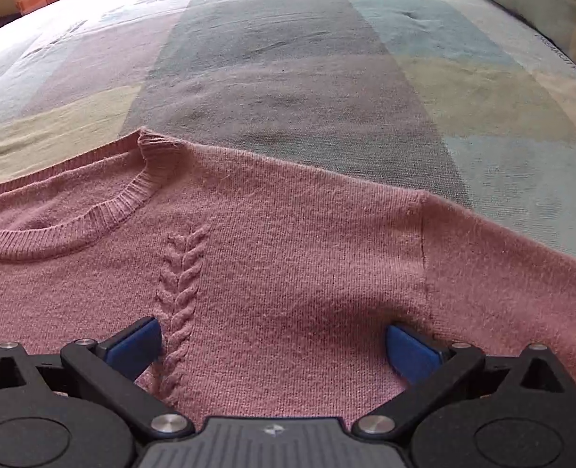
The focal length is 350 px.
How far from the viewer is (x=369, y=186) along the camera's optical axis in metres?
0.186

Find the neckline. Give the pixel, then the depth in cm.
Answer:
[65,228], 18.8 cm

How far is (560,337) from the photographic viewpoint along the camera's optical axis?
0.130 meters

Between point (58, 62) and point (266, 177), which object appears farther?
point (58, 62)

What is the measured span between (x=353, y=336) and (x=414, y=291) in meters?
0.035

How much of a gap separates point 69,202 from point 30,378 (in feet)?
0.595

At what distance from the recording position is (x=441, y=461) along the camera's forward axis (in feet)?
0.144

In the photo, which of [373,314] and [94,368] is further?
[373,314]

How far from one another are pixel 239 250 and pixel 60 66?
1.376ft

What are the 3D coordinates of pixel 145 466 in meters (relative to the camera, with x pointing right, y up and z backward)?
(-0.022, -0.037, -0.043)

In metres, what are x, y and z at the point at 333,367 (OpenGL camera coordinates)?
(0.019, -0.054, -0.134)

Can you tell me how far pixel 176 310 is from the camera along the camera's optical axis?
154mm

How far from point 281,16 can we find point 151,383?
1.363ft

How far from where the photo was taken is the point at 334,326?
0.474 ft

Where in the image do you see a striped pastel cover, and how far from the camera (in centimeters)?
(286, 59), 29.9 centimeters

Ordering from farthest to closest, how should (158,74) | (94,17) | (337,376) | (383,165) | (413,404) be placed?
(94,17) > (158,74) > (383,165) > (337,376) > (413,404)

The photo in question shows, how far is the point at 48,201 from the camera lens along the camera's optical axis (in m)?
0.211

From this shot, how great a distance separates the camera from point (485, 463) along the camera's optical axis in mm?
41

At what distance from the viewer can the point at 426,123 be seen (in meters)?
0.237
